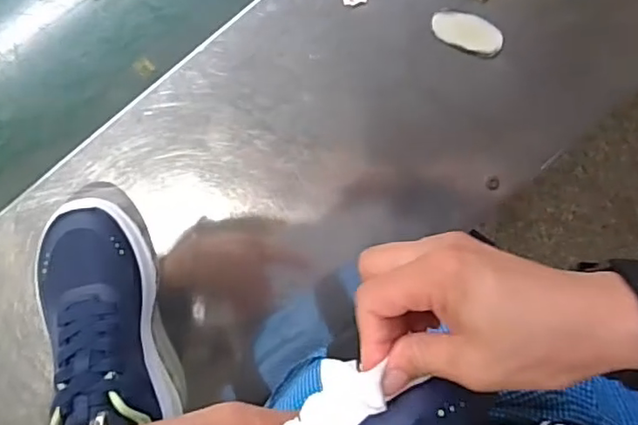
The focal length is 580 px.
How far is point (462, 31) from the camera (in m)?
0.49
